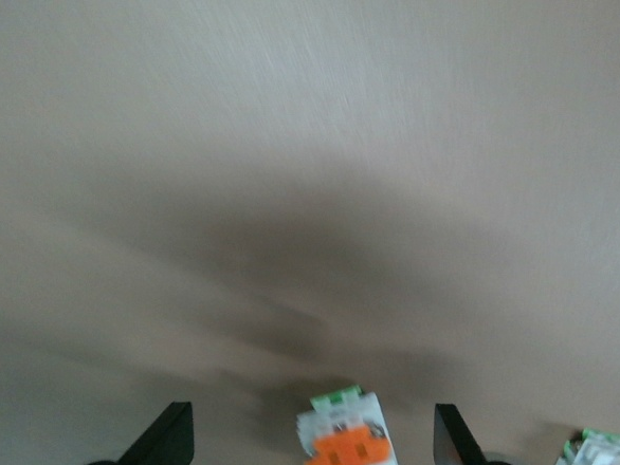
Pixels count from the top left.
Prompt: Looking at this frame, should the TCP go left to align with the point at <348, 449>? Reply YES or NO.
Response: NO.

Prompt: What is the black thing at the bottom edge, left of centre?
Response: One of my gripper fingers

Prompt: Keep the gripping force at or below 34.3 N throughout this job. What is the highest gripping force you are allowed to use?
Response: I can use up to 34.3 N of gripping force.

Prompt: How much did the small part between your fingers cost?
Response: I can't tell from the photo

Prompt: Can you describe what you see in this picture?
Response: I see a plain greyish-beige surface with soft shadows, two black gripper fingertips at the bottom edge, and small pale parts with coloured pieces near the bottom.

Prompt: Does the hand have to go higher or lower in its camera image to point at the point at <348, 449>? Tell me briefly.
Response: Head down to aim at the point at <348, 449>.

